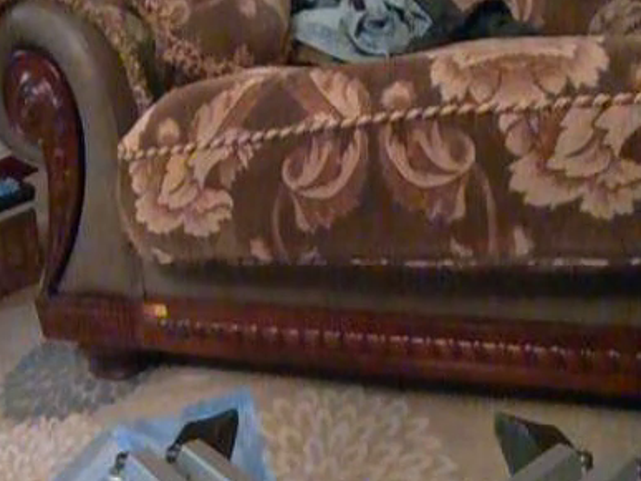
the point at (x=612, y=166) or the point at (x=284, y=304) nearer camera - The point at (x=612, y=166)
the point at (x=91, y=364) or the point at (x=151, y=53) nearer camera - The point at (x=151, y=53)
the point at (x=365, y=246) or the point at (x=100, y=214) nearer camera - The point at (x=365, y=246)
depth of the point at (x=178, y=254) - 36 inches
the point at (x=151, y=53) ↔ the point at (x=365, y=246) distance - 21 inches
